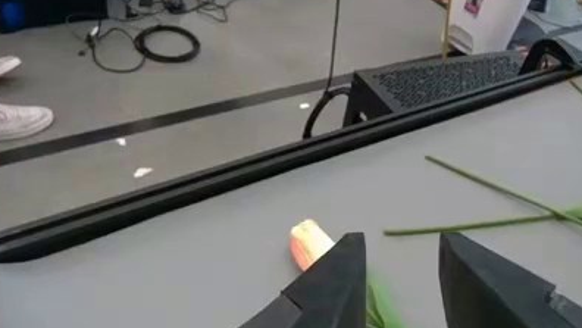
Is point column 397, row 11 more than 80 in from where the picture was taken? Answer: Yes.
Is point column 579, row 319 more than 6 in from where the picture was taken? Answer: No.
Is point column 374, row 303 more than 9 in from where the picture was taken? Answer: Yes.
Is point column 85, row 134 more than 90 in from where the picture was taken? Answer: No.
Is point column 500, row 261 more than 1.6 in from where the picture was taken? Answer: Yes.
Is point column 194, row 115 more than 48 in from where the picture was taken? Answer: Yes.
